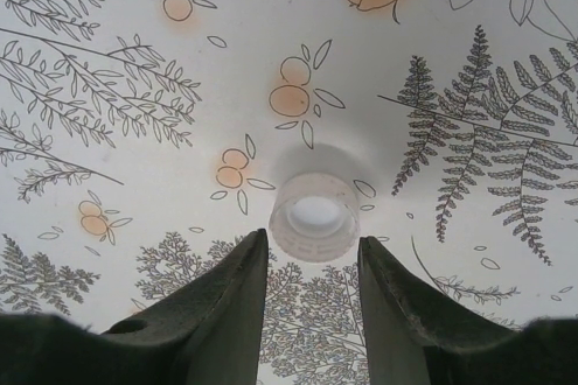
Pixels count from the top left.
Question: How far forward is the white cap, measured from the fingertips along where the gripper points?
Answer: The fingertips would draw level with the white cap after a forward move of 12 mm.

